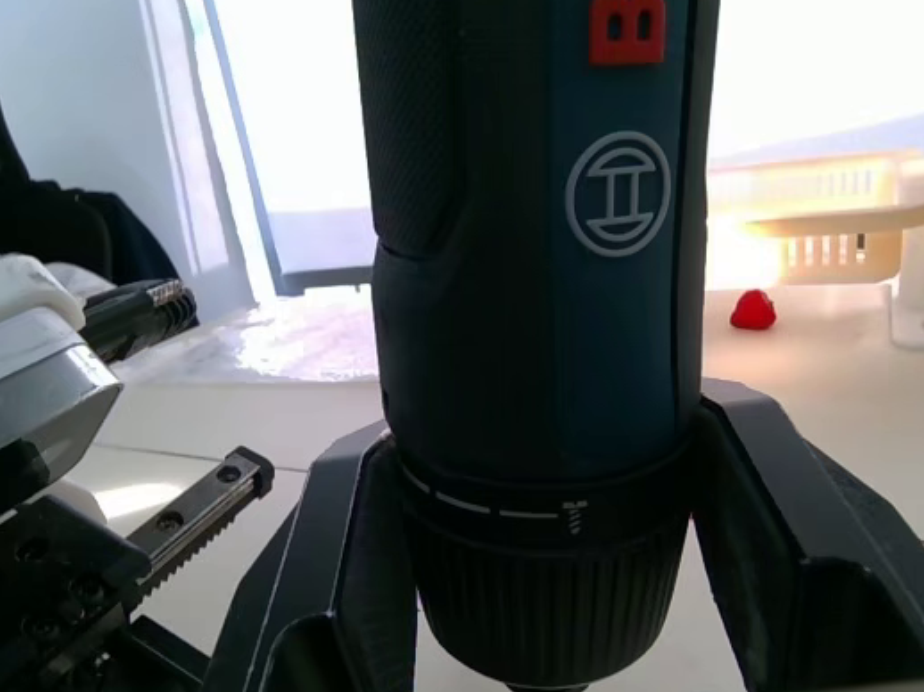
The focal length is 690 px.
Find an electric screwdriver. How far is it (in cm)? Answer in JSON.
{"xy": [536, 91], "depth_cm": 6.4}
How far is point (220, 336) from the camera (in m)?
0.643
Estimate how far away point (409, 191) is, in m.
0.071
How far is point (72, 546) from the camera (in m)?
0.125
